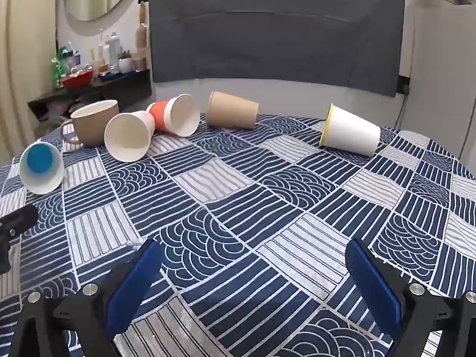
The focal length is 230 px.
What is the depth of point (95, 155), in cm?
33.9
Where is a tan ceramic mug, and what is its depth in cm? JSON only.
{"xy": [89, 120], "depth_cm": 32.6}
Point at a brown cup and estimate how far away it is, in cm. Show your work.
Pixel: (227, 110)
Endpoints: (207, 107), (256, 116)
Size in pixels = √((256 − 207)² + (116 − 107)²) = 50 px
Actual size ≈ 8.9 cm
Depth = focal length × actual size ÷ size in pixels = 230 × 8.9 ÷ 50 = 40.9 cm
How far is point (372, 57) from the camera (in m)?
0.821
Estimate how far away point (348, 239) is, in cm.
20.2
